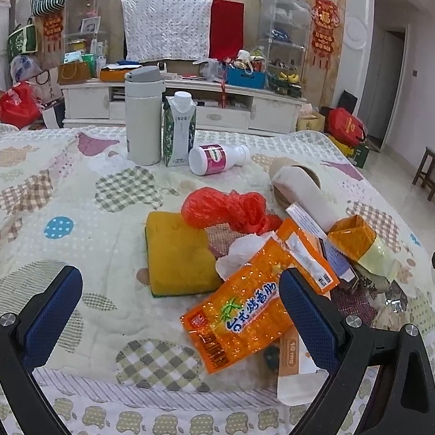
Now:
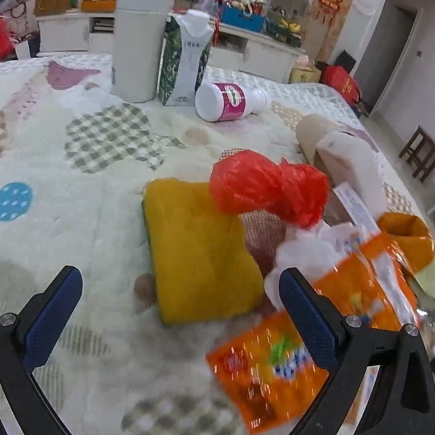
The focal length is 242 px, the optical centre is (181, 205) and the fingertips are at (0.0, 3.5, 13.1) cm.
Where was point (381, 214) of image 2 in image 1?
[334, 223]
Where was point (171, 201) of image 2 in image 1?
[160, 223]
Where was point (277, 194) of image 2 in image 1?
[225, 211]
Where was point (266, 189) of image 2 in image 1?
[217, 209]
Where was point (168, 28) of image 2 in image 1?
[164, 107]
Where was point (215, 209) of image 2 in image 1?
[187, 225]
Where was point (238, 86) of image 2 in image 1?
[219, 146]
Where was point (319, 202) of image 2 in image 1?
[259, 215]
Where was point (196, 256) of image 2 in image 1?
[174, 255]
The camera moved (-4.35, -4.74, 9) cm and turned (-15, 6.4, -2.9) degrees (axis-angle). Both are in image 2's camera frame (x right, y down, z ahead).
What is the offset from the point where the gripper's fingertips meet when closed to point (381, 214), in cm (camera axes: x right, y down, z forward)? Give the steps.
Match in image 1: (334, 223)
Lens distortion: too large to triangulate
Estimated depth: about 18.1 cm
Right of the camera: about 20.3 cm
Down from the camera: about 0.9 cm
Offset = (right, down, depth) - fingertips = (20.3, 0.9, 18.1) - (0.0, 3.5, 13.1) = (20.3, -2.6, 5.0) cm
If I closed now, would that point be between the fingertips? no
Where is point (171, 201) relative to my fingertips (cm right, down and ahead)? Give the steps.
Match in image 1: (160, 223)
Lens distortion: small
Corrected for the turn = (160, 223) rotated by (15, -6.4, 2.9) degrees = (132, 157)
Shift in y = 157 - 201 = -44 px
Pixels from centre = 157 - 205 = -48 px
Depth = (focal length * move down - pixels from centre * move ahead) / shift = (242 * (-4.74) - (-48) * 9) / (-44) = (-1147.08 - (-432)) / (-44) = -715.08 / (-44) = 16.3 cm
Right of the camera = (x - centre x) * depth / focal length = (171 - 181) * 16.3 / 242 = -0.7 cm
Down from the camera = (y - centre y) * depth / focal length = (201 - 205) * 16.3 / 242 = -0.3 cm
Offset = (right, down, depth) - fingertips = (-0.7, -0.3, 16.3) - (0.0, 3.5, 13.1) = (-0.7, -3.8, 3.2) cm
If I closed now, would that point be between the fingertips? no
